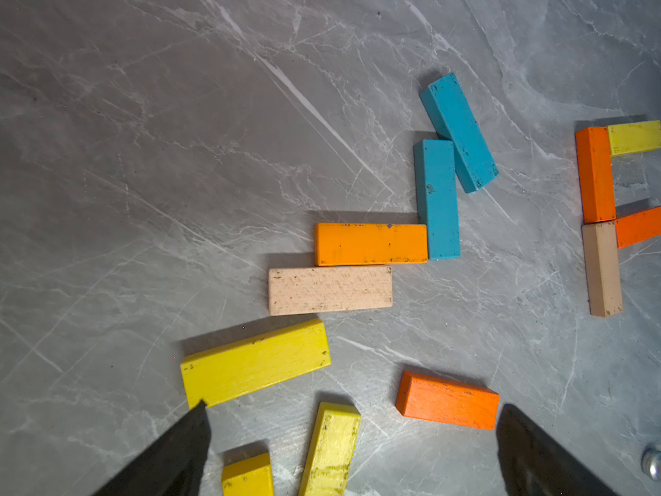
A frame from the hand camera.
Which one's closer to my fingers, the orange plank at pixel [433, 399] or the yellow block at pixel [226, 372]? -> the yellow block
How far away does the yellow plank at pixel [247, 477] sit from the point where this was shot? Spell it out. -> eighteen centimetres
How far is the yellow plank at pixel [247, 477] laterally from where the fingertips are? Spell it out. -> left by seven centimetres
